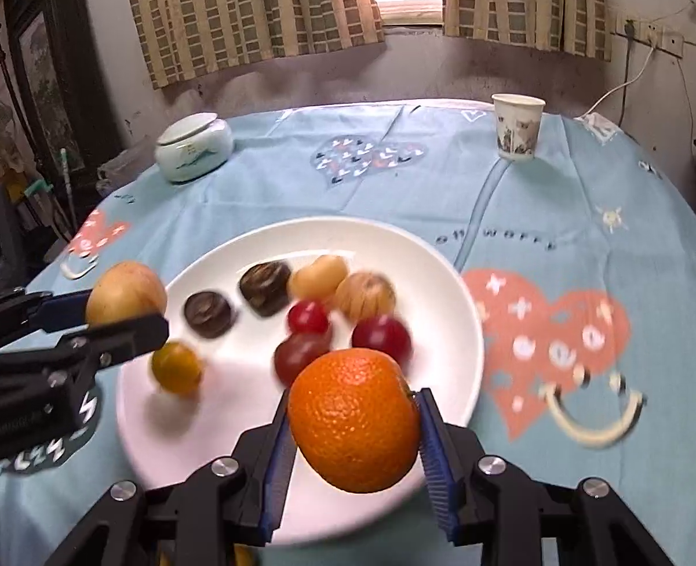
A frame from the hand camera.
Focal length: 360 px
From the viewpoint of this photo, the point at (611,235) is 27.6 cm away.
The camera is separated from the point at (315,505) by 16.3 cm.
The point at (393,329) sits 20.1 cm from the camera.
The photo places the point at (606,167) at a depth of 36.8 cm.
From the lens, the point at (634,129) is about 76.5 cm away.
